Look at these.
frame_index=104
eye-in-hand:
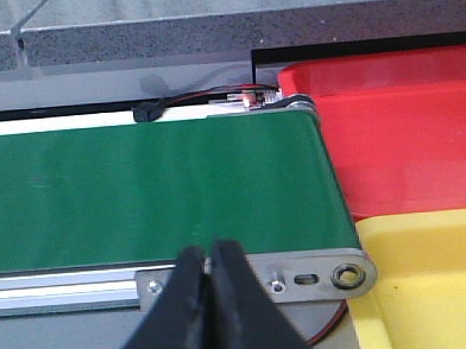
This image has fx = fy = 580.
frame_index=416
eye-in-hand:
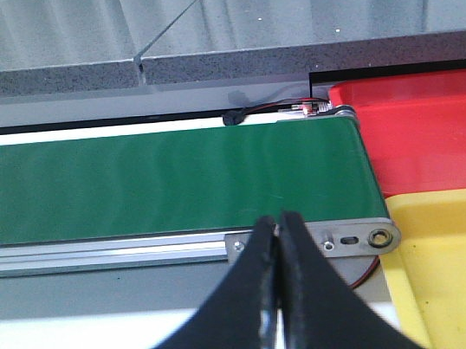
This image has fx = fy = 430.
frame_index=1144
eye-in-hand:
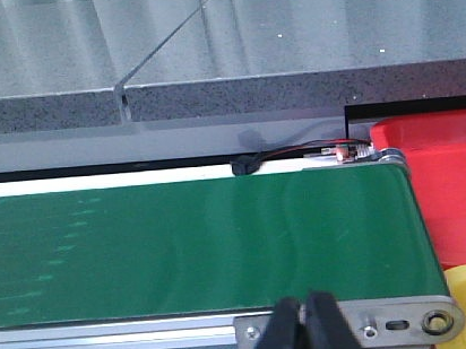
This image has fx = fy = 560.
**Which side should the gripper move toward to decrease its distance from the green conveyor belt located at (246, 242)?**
Left.

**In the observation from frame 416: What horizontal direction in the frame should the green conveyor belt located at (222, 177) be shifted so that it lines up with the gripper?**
Right.

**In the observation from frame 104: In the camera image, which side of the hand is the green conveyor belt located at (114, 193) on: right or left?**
Left.

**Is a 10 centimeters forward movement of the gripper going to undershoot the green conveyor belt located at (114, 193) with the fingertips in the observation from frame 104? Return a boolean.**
True

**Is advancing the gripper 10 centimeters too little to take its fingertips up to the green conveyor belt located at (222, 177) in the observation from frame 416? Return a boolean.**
True

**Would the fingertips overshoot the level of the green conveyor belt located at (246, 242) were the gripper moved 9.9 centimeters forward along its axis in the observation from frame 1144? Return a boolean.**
False

